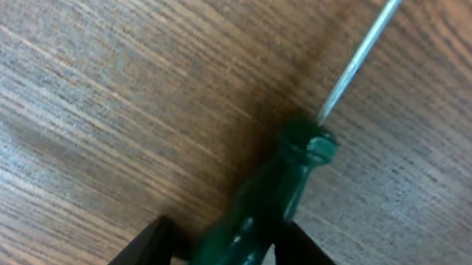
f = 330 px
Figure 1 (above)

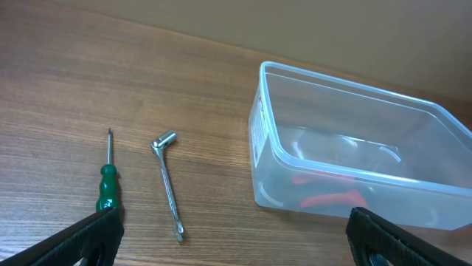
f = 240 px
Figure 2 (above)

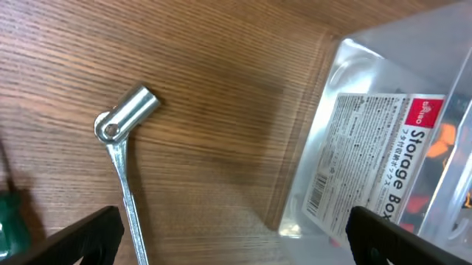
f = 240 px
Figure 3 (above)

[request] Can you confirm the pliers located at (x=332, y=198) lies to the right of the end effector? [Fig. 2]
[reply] Yep.
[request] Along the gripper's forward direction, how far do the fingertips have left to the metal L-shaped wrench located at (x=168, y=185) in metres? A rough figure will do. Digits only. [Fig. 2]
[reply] 0.14
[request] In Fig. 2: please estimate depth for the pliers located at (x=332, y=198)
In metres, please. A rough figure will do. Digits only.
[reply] 0.26
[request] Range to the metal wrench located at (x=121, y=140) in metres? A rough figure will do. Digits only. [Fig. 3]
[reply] 0.12
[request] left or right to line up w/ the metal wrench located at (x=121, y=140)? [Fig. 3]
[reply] left
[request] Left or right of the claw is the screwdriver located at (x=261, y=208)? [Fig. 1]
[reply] right
